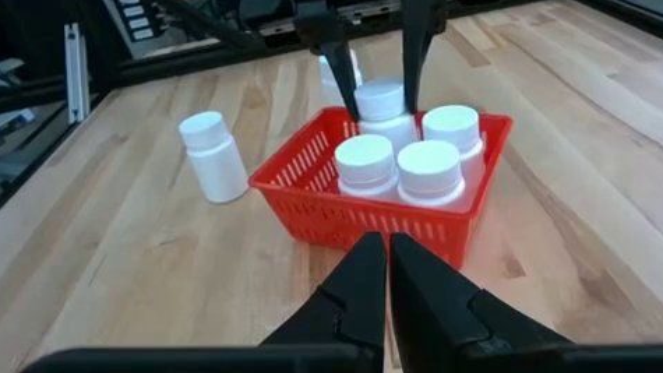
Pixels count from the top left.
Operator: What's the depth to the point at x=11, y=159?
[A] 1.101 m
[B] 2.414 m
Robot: B
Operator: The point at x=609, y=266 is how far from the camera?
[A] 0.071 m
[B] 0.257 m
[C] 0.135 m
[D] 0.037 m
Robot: B
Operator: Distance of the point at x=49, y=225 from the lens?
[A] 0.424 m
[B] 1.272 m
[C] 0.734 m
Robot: A
